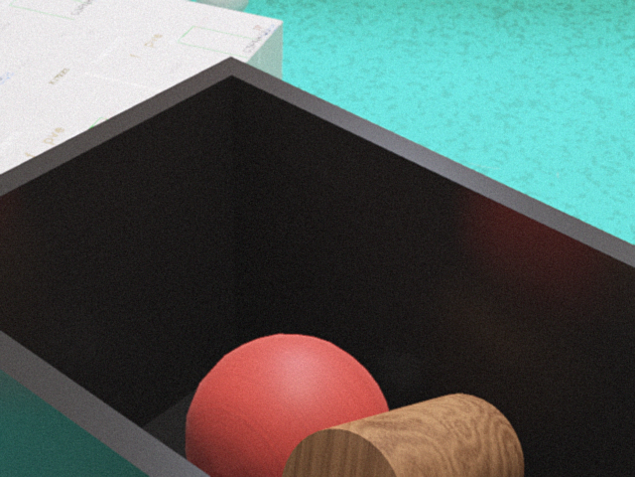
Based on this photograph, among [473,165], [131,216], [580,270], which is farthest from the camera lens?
[473,165]

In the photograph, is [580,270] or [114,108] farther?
[114,108]

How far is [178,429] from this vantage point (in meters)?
0.655

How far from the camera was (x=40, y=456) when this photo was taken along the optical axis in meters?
0.450

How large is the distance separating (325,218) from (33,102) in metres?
0.263

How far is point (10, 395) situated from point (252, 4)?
0.620 meters

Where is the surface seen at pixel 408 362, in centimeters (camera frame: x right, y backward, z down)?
(4.0, -60.3, 5.5)

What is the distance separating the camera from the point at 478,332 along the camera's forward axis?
1.849ft

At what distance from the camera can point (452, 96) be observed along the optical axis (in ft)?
3.013

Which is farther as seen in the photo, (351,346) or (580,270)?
(351,346)

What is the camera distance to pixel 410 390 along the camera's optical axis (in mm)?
611

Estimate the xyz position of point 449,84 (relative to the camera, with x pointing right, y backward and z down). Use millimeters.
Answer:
(91, -931, -105)

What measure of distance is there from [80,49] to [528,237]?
16.05 inches

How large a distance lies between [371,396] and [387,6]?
0.571 metres

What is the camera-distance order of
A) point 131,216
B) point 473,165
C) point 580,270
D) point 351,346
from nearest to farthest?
point 580,270 → point 131,216 → point 351,346 → point 473,165

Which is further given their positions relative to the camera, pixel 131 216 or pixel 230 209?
pixel 230 209

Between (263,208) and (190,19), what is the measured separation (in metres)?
0.287

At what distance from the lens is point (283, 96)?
1.910ft

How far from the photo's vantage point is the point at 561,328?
53.1 centimetres

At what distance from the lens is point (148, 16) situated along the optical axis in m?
0.876

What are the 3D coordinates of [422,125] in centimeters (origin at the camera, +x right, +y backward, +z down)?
(6.8, -88.8, -7.3)

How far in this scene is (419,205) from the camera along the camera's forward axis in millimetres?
553
